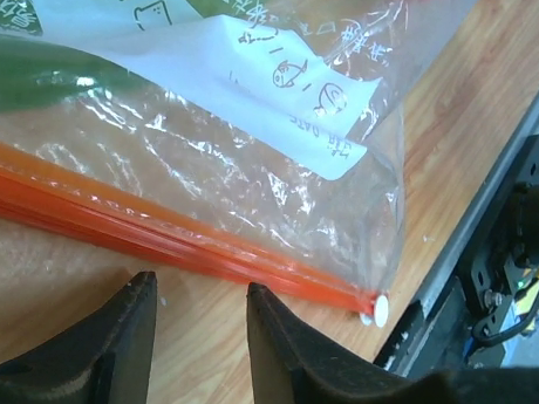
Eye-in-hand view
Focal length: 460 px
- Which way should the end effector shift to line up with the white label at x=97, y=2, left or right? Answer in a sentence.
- I'd say left.
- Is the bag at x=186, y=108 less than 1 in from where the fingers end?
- no
